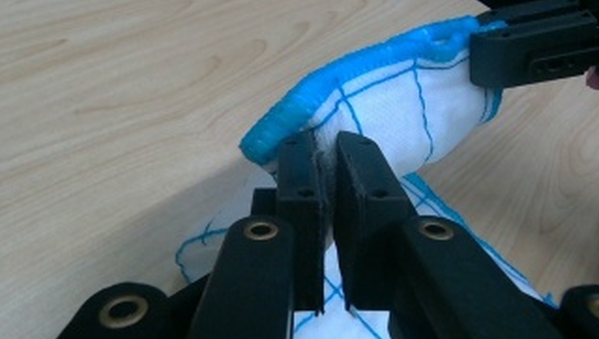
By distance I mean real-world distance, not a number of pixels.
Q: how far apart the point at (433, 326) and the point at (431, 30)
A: Roughly 4.6 in
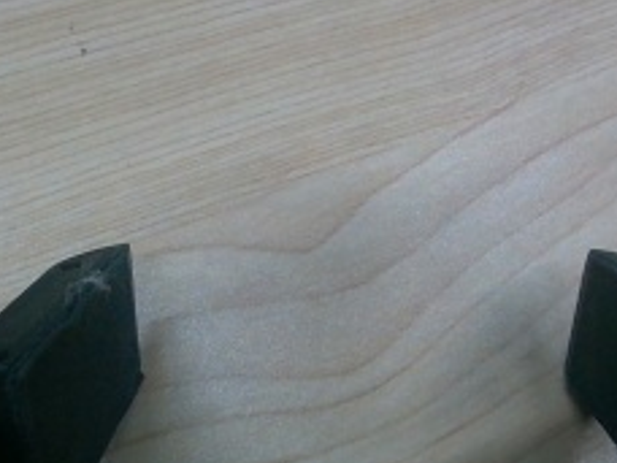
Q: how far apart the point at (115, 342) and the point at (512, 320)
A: Roughly 2.7 in
